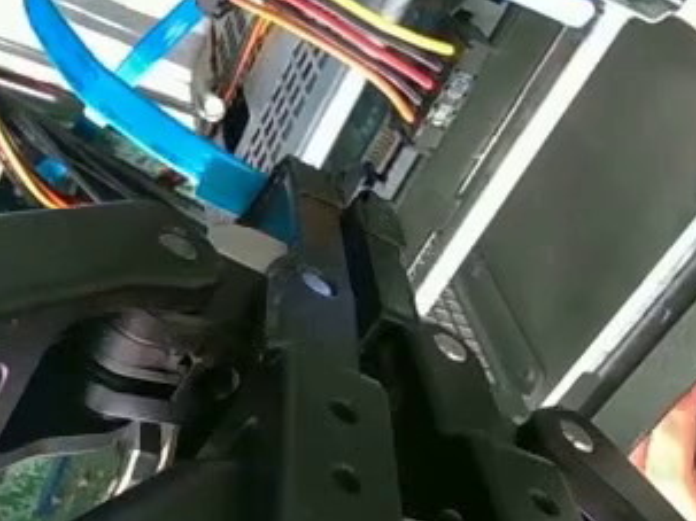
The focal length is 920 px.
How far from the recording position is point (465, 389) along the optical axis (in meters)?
0.119

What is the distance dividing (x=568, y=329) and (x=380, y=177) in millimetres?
75

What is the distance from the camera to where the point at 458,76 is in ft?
0.569

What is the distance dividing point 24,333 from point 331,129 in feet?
0.369

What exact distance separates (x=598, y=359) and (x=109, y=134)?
159 mm

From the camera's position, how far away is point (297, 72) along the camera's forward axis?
0.221 meters

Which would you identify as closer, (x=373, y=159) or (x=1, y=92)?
(x=373, y=159)

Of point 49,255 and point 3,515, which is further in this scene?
point 3,515

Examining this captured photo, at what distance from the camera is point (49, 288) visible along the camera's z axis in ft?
0.296

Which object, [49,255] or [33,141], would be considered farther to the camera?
[33,141]

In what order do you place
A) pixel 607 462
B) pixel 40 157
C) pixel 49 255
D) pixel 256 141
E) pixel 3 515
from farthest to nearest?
pixel 3 515, pixel 40 157, pixel 256 141, pixel 607 462, pixel 49 255

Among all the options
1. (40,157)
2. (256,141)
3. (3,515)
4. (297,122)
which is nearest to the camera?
(297,122)

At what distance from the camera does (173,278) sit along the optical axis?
0.106 meters

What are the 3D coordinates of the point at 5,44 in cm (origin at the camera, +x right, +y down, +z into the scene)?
(-12.0, -7.6, 31.1)

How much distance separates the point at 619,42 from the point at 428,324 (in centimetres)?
16.8

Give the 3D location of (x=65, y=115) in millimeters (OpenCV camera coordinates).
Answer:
(-88, -45, 278)

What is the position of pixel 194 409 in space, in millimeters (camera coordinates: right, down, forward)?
(-20, 19, 114)

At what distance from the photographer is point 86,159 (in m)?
0.272

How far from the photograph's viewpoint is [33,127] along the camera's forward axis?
0.264m

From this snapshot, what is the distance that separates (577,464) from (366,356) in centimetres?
3.2

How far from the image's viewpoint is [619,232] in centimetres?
23.6

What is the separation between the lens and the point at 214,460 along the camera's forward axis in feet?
0.287

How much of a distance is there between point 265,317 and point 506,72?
96 millimetres
